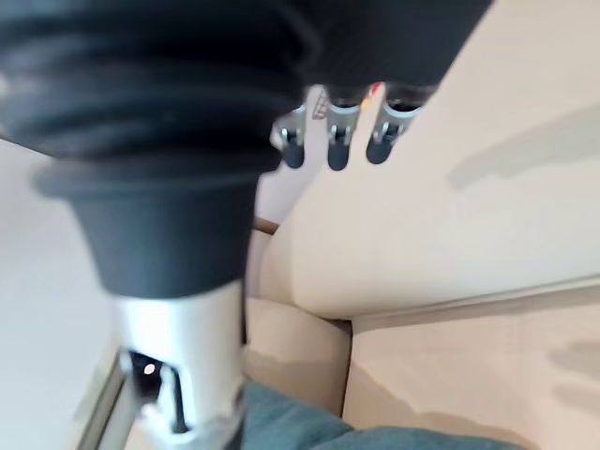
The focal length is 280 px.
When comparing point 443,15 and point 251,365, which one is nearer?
point 443,15

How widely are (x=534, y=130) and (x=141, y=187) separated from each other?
0.222 metres

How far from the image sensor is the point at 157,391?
79 millimetres

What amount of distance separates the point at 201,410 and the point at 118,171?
71 mm

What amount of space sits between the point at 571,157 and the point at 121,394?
65.8 cm

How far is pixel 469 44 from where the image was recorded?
0.669ft

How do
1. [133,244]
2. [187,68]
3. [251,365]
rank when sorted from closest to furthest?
1. [187,68]
2. [133,244]
3. [251,365]

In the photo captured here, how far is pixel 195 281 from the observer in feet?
0.231

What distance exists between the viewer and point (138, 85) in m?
0.047

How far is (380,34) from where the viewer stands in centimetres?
6.3

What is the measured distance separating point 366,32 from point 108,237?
7.6 cm

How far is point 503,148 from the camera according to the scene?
0.192 meters

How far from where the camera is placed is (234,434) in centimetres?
9.6

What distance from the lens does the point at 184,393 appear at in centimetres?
8.0

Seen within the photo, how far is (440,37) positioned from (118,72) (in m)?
0.067

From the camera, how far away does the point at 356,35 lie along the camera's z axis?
6.2cm

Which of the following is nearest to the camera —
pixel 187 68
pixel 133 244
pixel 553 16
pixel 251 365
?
pixel 187 68

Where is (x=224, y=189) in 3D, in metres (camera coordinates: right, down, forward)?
(-0.017, -0.011, 0.070)

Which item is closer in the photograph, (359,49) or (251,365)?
(359,49)

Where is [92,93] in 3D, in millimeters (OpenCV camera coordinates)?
(-33, -24, 47)

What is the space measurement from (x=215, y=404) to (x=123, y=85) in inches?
3.40

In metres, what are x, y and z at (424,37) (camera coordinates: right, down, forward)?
(0.030, -0.045, 0.064)

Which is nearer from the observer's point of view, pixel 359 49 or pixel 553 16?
pixel 359 49
